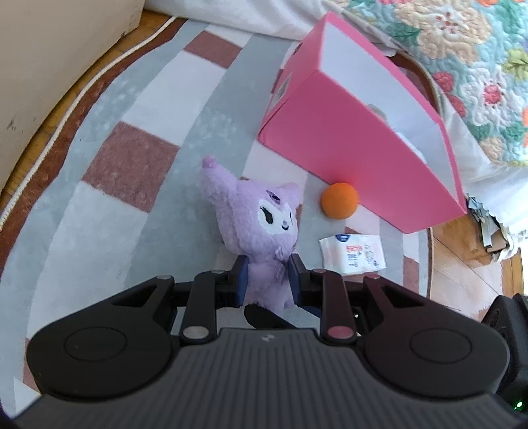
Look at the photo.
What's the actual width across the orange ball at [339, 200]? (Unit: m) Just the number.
0.045
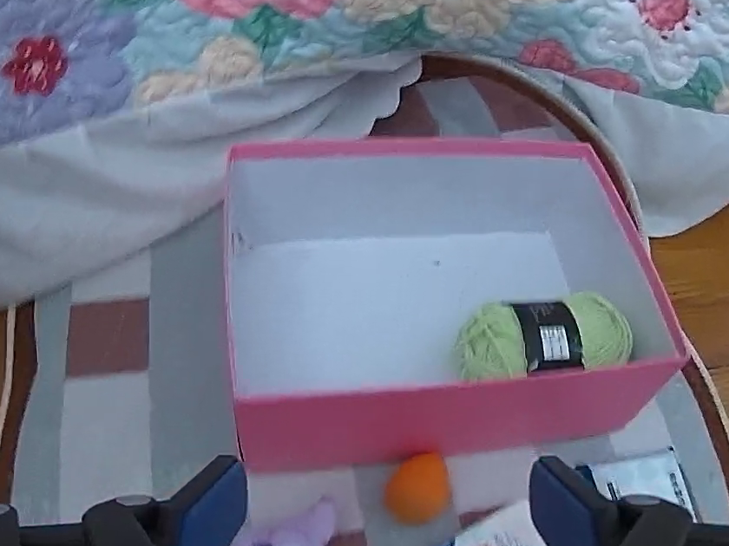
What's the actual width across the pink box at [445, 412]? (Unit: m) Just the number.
0.326
